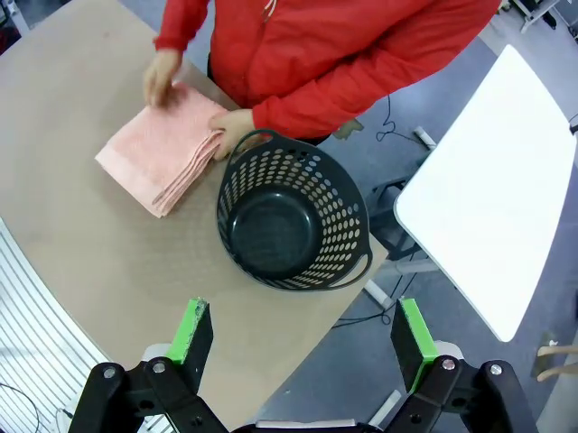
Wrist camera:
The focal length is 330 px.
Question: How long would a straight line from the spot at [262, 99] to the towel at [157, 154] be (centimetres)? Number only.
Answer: 25.2

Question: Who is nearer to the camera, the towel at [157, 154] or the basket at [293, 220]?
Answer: towel

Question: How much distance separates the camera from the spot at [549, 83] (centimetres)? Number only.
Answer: 251.1

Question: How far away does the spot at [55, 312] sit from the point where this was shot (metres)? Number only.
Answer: 0.676

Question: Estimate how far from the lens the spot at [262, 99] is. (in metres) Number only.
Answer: 0.674

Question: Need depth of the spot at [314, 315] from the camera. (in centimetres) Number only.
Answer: 68.9

